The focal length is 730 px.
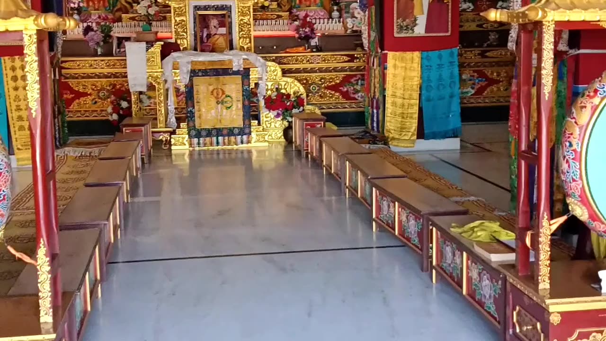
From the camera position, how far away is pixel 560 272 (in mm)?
2795

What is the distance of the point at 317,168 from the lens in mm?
6973

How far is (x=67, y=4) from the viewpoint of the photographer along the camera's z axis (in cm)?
883

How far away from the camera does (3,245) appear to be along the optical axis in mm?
4328

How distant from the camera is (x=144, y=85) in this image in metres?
8.59

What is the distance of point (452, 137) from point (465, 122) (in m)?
2.59

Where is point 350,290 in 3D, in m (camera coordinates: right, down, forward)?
(0.23, 0.59, 3.58)

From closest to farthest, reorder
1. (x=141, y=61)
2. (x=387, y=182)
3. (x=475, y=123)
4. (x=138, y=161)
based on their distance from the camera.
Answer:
(x=387, y=182)
(x=138, y=161)
(x=141, y=61)
(x=475, y=123)

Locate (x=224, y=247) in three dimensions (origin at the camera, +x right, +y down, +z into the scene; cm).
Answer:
(-48, 47, 438)

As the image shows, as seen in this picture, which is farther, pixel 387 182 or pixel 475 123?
pixel 475 123

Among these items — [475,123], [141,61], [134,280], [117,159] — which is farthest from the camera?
[475,123]

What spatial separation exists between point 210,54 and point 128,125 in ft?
4.82

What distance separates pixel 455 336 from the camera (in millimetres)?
2990

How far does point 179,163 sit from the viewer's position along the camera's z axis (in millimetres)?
7465

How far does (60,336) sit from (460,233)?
1.77 metres

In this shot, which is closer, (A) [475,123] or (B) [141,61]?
(B) [141,61]

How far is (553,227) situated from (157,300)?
1.88 m

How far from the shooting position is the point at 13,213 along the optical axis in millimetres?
5172

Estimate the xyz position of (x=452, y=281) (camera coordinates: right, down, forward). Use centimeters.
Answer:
(68, 51, 332)

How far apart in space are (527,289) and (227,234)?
246 centimetres

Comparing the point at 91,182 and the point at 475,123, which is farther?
the point at 475,123

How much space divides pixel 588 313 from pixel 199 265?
217cm

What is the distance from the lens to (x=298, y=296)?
3.51 meters
